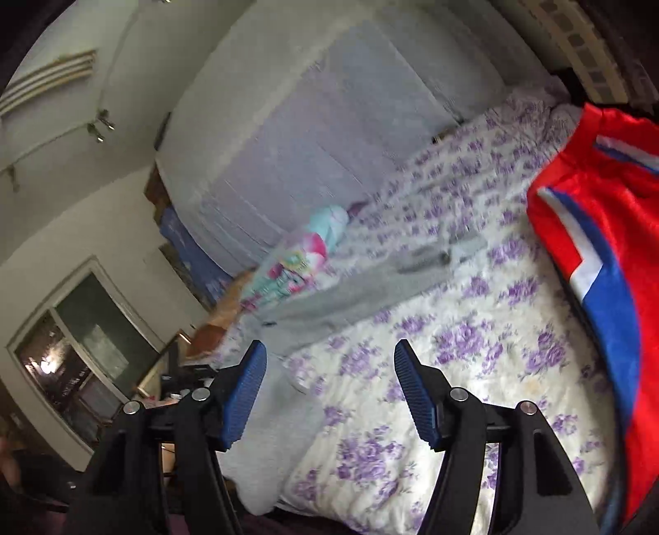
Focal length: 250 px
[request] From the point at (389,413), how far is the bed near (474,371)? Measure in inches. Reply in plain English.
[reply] Between the point at (389,413) and the bed near (474,371), the distance is 4.1 inches.
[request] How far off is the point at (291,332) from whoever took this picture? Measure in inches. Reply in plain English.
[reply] The point at (291,332) is at a depth of 24.4 inches.
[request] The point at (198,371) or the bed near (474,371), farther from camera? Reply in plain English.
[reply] Comparing how far the point at (198,371) and the bed near (474,371) are from the camera, the farther is the point at (198,371).
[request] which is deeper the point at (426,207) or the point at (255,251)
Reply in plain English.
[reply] Of the point at (426,207) and the point at (255,251), the more remote from the camera is the point at (255,251).
